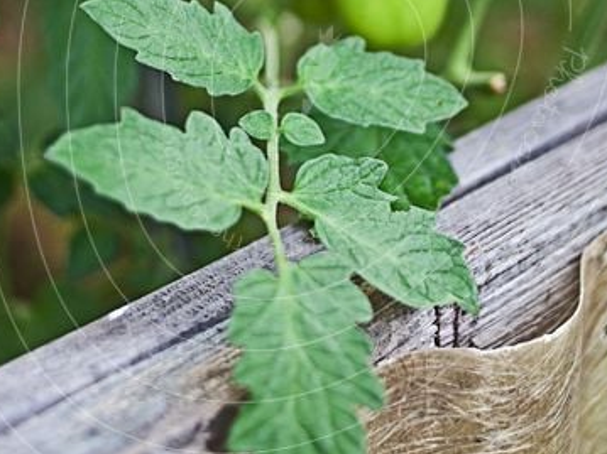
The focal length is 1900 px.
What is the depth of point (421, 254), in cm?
48.1
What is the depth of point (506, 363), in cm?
52.7
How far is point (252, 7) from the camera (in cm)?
54.4
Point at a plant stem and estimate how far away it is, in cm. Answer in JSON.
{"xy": [273, 142], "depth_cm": 48.4}
